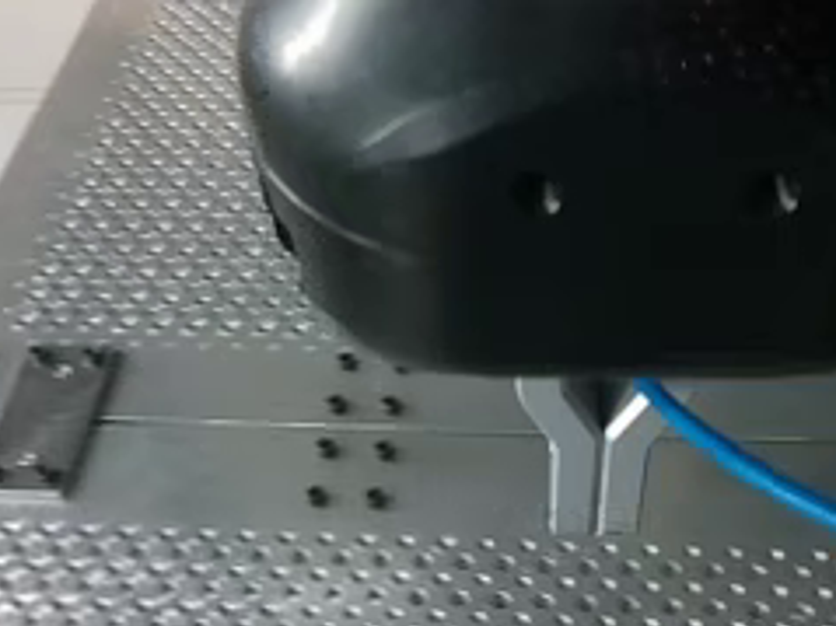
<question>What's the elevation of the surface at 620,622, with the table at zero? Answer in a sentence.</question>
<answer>Measured up from the table, the surface at 620,622 is at 0.0 cm.</answer>
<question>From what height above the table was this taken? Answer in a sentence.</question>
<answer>The camera is 44.7 cm above the table.</answer>
